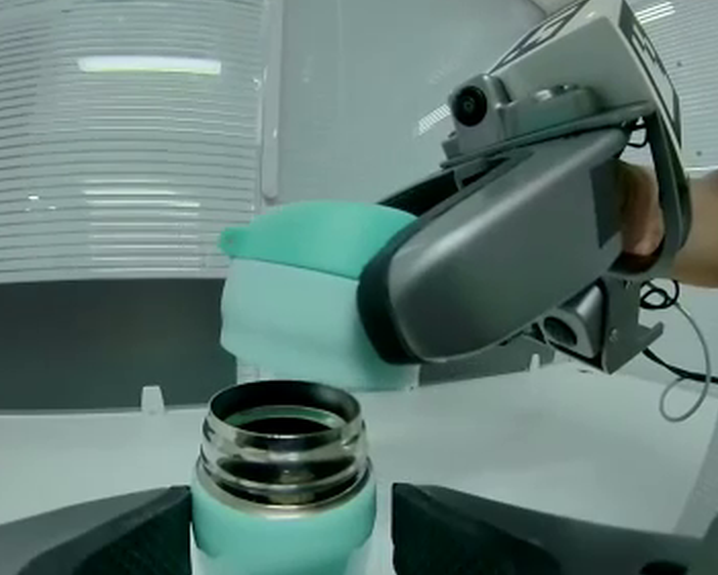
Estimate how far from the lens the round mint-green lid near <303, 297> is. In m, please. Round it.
0.06
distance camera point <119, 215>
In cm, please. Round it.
47
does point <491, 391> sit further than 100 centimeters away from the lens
No.
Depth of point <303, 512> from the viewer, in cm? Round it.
6
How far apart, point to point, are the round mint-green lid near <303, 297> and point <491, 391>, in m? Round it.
0.82
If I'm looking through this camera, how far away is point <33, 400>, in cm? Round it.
35
